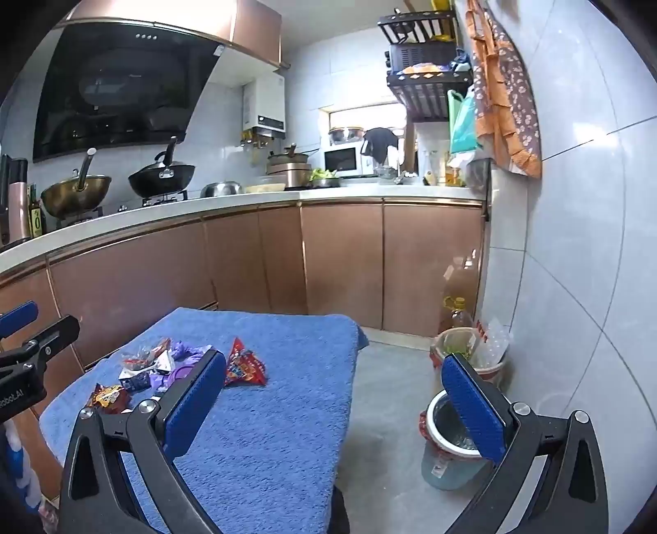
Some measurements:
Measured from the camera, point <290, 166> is 152.7 centimeters away.
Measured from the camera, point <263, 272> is 111.3 centimeters away.
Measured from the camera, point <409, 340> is 123.3 centimeters away.
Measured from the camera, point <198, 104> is 112.3 centimeters away.
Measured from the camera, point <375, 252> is 117.7 centimeters away.
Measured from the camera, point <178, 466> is 22.0 centimeters away.
